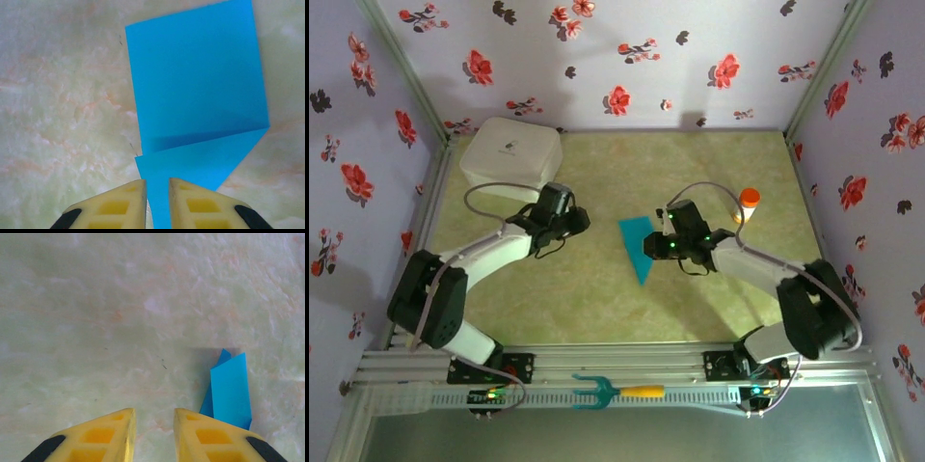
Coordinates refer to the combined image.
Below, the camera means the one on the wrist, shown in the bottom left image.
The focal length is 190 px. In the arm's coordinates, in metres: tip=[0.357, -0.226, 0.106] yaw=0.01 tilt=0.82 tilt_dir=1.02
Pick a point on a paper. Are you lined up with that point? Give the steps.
Paper: pixel (229, 387)
Going straight down, the gripper lands at: (105, 392)
Error right in the picture ≈ 0.161 m
Error up in the picture ≈ 0.002 m
Picture right, in the arm's axes = (cos(yaw), sin(yaw)) = (cos(0.01), sin(0.01)) = (1.000, 0.010)
Picture up, in the arm's axes = (-sin(yaw), cos(yaw)) = (-0.010, 1.000)
Move = error right · picture right + error up · picture up = 0.161 · (1.000, 0.010) + 0.002 · (-0.010, 1.000) = (0.161, 0.004) m
Goal = tip + move = (0.357, -0.226) + (0.161, 0.004) = (0.518, -0.222) m
Length of the move = √(0.161² + 0.004²) = 0.161 m
Lined up (within 0.02 m)? 0.161 ≥ 0.02, so no
